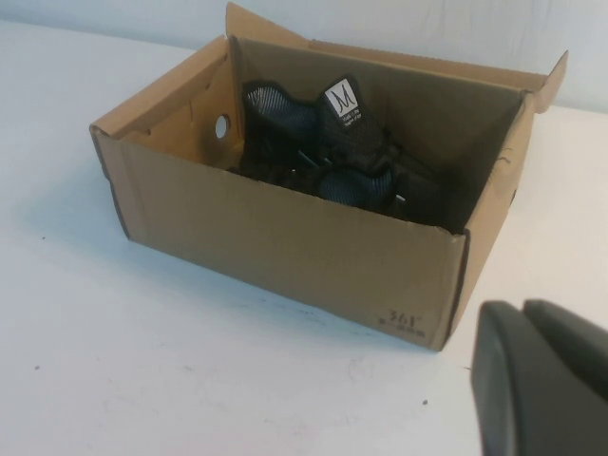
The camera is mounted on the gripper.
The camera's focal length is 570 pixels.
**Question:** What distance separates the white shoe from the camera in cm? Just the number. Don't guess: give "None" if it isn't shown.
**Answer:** None

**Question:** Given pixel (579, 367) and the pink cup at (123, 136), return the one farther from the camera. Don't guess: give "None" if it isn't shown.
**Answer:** None

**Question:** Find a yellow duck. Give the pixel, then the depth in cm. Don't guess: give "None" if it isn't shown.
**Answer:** None

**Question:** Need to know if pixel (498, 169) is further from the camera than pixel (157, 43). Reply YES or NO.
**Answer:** NO

